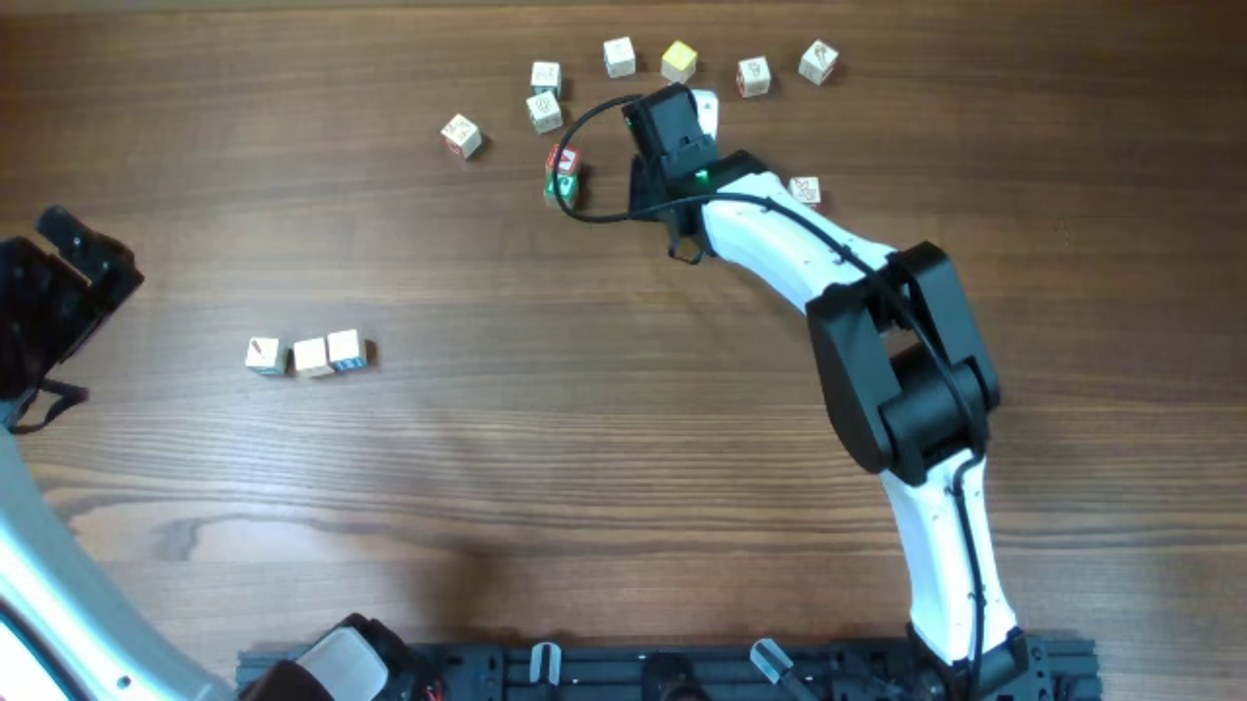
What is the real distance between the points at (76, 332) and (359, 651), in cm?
30.1
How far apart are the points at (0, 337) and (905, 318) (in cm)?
53.4
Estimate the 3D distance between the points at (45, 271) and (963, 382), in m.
0.557
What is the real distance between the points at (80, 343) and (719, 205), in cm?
43.9
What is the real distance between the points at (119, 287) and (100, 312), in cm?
2.4
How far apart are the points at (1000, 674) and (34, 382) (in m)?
0.701
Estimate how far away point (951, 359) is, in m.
0.554
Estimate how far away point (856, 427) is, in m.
0.571
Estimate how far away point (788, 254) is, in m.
0.609
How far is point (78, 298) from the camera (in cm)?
52.5
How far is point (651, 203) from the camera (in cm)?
89.3
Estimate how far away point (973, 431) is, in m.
0.572
